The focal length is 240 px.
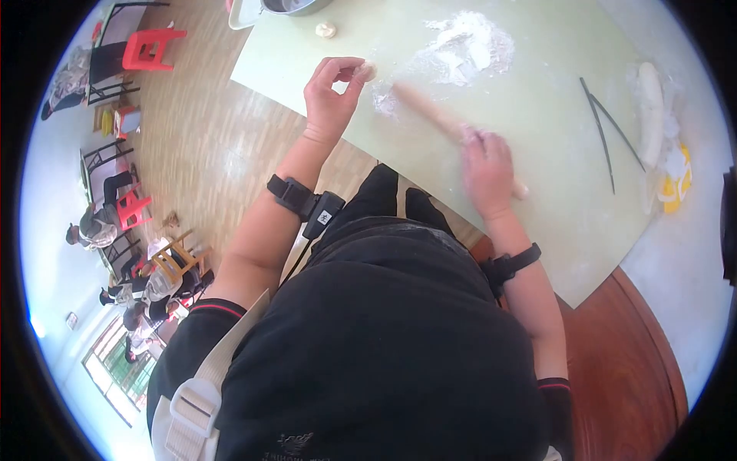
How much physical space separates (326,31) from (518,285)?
19.17 inches

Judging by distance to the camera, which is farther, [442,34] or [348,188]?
[348,188]

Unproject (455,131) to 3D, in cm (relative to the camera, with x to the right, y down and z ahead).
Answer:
(11.8, -15.0, 34.1)

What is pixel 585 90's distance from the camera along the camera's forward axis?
0.249m

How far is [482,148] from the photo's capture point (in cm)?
29.7

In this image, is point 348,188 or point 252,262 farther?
point 348,188

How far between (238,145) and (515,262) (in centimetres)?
142.6

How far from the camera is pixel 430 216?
37.60 inches

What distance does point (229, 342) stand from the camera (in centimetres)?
14.3

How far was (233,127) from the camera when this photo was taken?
1094mm

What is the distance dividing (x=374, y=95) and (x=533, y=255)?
1.149 feet

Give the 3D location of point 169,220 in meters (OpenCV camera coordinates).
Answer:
(-1.787, -0.048, 1.388)

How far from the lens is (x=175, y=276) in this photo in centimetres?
118.4

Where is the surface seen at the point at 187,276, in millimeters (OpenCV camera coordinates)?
(-1397, 363, 1251)

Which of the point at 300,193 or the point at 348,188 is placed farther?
the point at 348,188

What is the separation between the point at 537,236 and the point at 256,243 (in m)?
0.489

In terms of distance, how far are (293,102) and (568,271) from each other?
0.686 m

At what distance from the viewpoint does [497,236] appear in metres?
0.319

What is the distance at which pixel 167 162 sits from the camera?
1.257 m

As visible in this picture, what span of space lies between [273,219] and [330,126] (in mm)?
135

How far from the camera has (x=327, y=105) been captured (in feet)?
0.824
